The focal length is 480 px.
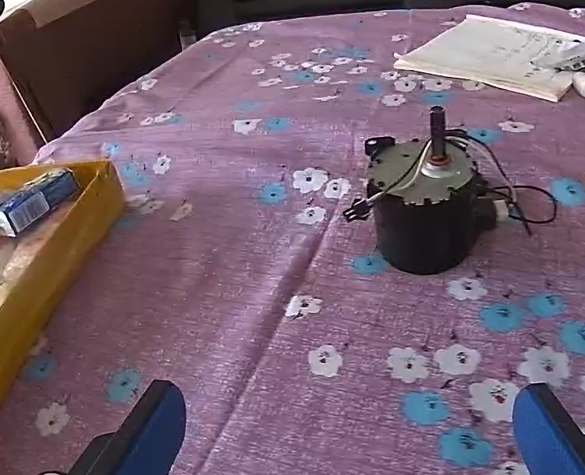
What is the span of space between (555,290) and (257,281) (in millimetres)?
168

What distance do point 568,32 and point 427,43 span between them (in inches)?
6.91

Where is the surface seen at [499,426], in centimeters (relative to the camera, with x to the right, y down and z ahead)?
(8.5, 8.0, 17.6)

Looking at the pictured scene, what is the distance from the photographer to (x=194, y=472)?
0.638 ft

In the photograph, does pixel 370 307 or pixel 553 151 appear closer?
pixel 370 307

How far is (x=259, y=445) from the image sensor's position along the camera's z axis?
0.652ft

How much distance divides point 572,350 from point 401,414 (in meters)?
0.088

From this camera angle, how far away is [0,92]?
1.237 metres

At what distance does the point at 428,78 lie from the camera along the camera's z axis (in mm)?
447

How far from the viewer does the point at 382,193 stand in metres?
0.233

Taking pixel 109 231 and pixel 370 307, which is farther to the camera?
pixel 109 231

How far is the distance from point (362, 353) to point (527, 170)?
18.0cm

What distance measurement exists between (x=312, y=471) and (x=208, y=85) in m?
0.496

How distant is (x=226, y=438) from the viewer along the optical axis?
20.5 cm

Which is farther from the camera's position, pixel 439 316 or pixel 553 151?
pixel 553 151

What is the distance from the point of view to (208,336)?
256 mm

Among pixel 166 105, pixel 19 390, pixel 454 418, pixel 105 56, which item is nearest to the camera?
pixel 454 418

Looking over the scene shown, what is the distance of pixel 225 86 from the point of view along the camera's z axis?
55.0 cm

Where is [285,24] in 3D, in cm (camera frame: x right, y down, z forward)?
(-1.8, -33.5, 70.1)

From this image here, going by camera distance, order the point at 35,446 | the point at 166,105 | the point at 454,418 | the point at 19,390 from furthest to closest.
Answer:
1. the point at 166,105
2. the point at 19,390
3. the point at 35,446
4. the point at 454,418

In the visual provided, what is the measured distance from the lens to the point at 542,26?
1.595 feet

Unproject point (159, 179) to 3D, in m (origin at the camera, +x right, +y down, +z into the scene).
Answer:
(-0.118, -0.051, 0.408)

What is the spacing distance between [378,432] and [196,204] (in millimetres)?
231
